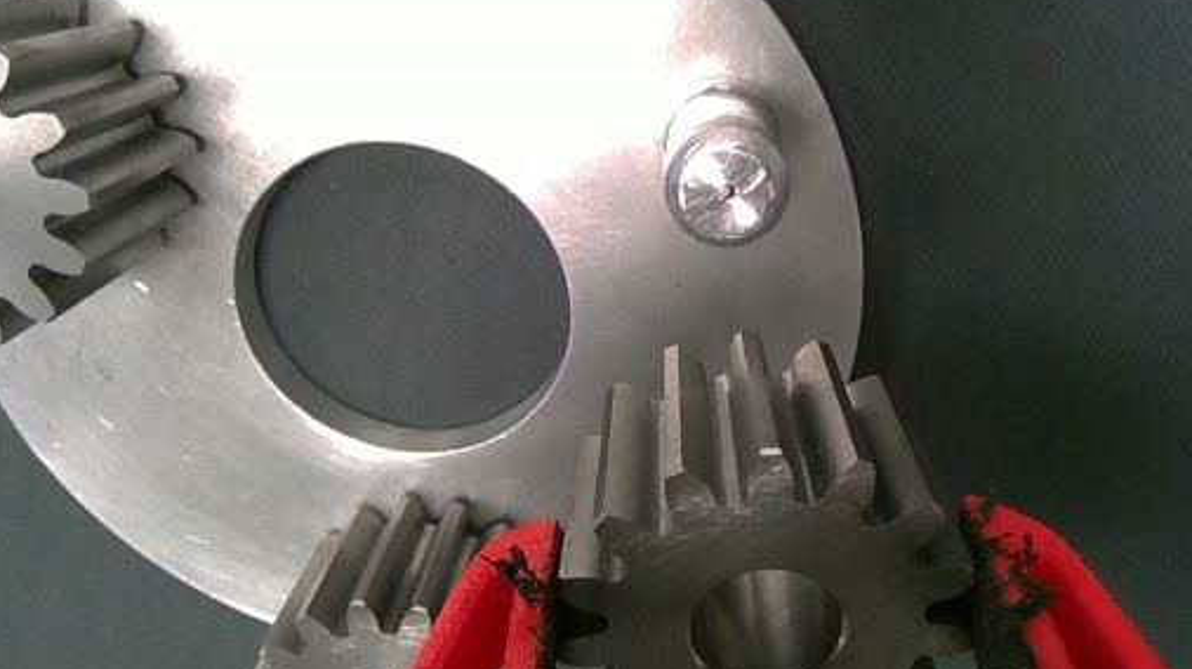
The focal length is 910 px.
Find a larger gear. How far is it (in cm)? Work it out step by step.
Pixel: (759, 542)
Edge pixels: (567, 544), (967, 560)
Size in the image = sqrt((967 - 567)^2 + (560 - 544)^2) = 400 px
True size: about 3.7 cm
Depth = focal length * true size / size in the image = 910 * 3.7 / 400 = 8.4 cm
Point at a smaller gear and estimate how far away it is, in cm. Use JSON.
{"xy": [356, 618], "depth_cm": 12.9}
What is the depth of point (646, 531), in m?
0.081
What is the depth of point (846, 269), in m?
0.134
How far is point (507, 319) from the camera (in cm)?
14.3
